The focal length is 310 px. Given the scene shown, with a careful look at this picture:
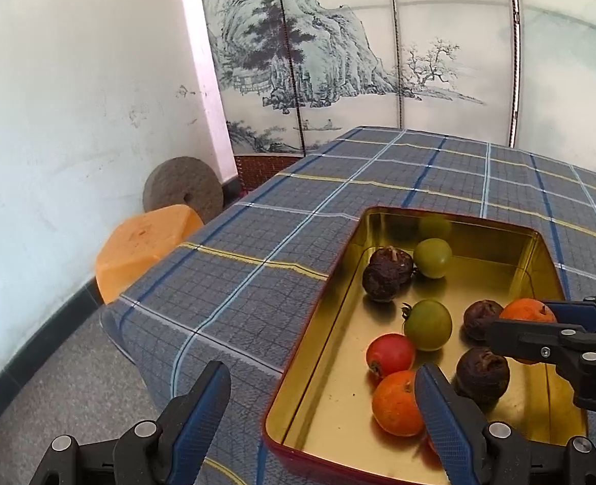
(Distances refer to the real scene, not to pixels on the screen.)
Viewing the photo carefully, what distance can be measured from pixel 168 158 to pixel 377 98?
107.0 centimetres

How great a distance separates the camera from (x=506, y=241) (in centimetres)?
24.4

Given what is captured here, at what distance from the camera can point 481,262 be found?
26.4 cm

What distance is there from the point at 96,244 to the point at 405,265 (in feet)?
4.800

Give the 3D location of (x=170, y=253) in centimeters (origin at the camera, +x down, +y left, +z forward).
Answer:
(1.1, 16.1, 37.4)

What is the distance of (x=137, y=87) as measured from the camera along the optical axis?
1254 millimetres

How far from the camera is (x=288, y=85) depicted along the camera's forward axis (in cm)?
134.1

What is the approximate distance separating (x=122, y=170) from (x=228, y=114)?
2.132 feet

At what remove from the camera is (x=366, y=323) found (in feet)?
0.782

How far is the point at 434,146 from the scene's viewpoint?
0.586 m

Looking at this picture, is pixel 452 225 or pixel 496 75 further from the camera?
pixel 496 75

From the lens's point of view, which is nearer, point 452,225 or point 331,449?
point 331,449

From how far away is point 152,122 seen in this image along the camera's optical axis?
4.541 ft

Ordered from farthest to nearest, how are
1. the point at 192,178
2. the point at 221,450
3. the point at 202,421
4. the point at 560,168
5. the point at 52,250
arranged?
the point at 192,178
the point at 52,250
the point at 560,168
the point at 221,450
the point at 202,421

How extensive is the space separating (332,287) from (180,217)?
28.40 inches

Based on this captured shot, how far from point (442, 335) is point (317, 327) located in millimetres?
86

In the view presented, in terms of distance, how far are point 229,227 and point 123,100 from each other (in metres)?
1.294

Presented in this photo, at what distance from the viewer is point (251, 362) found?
0.724ft

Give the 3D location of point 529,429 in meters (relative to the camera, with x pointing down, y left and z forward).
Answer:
(0.115, -0.148, 0.132)

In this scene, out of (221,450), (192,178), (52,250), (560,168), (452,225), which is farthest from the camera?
(192,178)

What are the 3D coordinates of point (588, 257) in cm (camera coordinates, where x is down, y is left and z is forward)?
(0.3, -33.8, 25.0)

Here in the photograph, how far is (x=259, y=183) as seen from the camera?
5.879 ft

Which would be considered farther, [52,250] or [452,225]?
[52,250]
